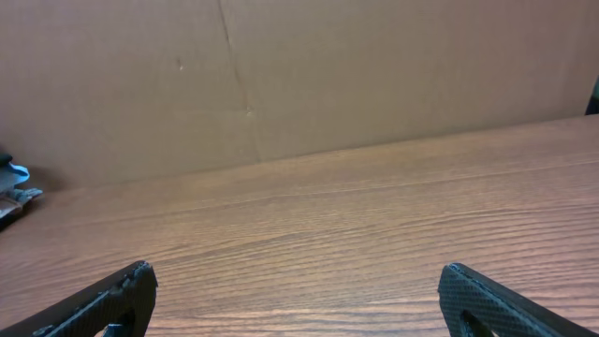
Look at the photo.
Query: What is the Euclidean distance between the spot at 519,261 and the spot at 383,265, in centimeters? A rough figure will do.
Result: About 14 cm
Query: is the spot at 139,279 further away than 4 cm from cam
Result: Yes
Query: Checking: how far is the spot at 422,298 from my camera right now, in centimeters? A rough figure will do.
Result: About 29 cm
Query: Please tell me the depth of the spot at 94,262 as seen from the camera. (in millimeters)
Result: About 435 mm
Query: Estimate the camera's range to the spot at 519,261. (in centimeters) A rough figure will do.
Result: About 31 cm
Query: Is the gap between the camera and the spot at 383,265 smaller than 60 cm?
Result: Yes
